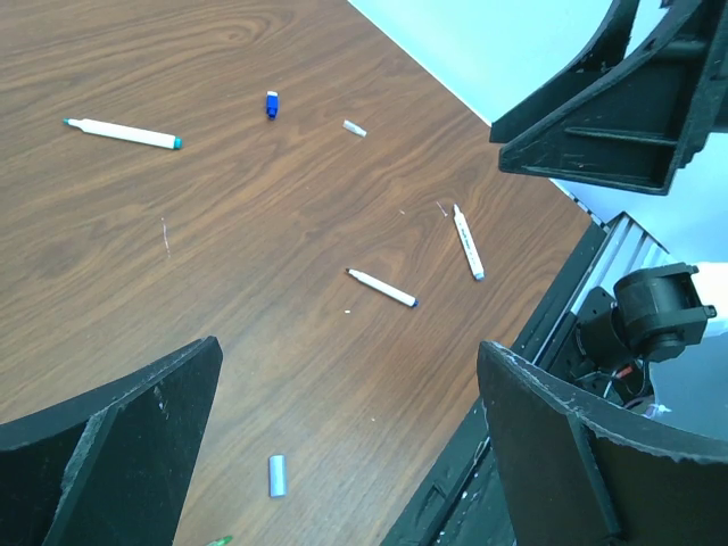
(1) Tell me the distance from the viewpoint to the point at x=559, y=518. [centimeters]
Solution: 9 cm.
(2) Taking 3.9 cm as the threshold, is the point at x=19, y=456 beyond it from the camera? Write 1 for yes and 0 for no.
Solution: 1
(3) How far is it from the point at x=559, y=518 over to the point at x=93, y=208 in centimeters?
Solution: 46 cm.
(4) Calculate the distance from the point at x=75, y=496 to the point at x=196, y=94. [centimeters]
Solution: 55 cm.
